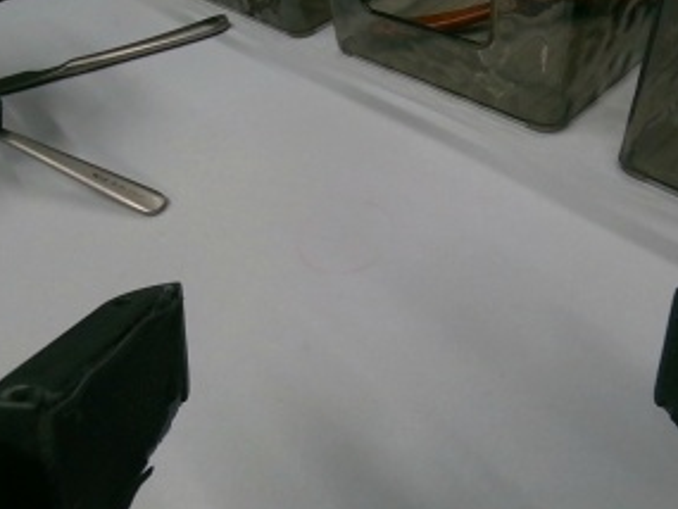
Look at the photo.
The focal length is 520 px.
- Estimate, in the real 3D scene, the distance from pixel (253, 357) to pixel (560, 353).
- around 10 cm
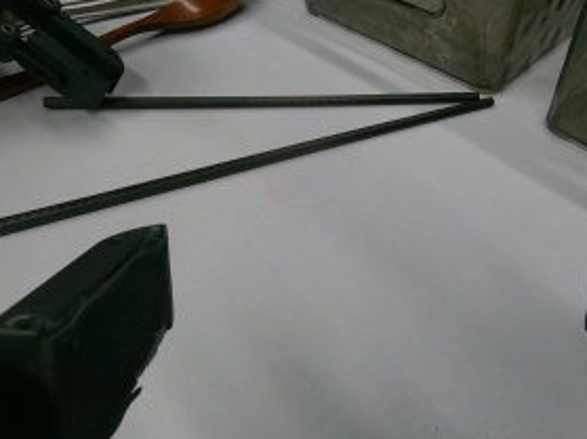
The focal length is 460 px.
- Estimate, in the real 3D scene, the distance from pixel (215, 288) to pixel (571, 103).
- around 17 cm
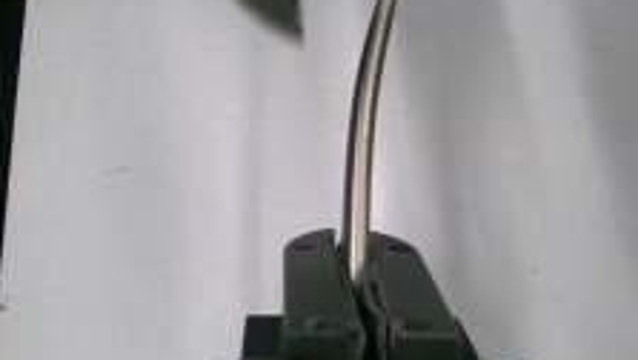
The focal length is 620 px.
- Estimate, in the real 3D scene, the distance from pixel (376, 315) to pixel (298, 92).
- around 11 cm
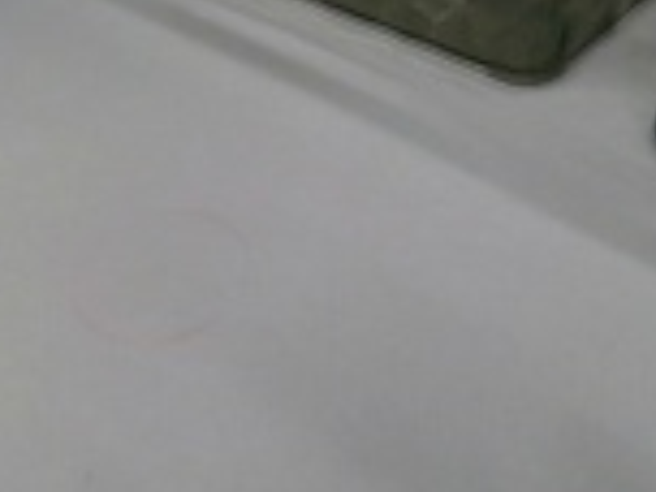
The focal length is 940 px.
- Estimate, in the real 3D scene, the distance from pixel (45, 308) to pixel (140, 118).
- around 7 cm
